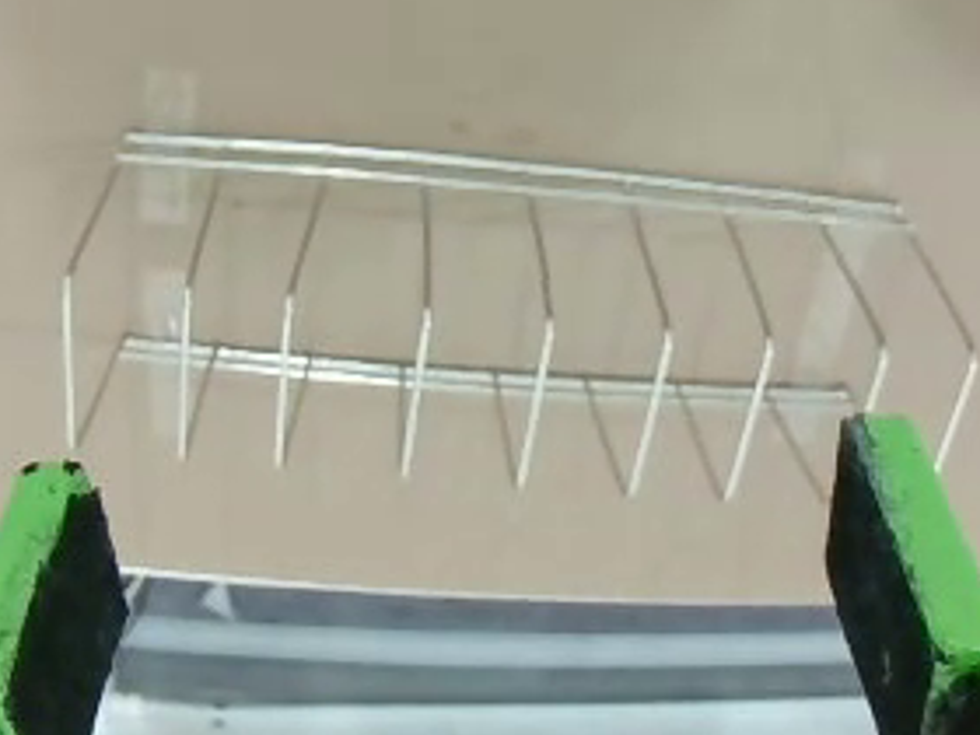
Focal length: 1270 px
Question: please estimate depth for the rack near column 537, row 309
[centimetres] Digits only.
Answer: 49.7

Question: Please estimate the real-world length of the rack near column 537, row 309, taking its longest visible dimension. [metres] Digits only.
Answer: 0.382

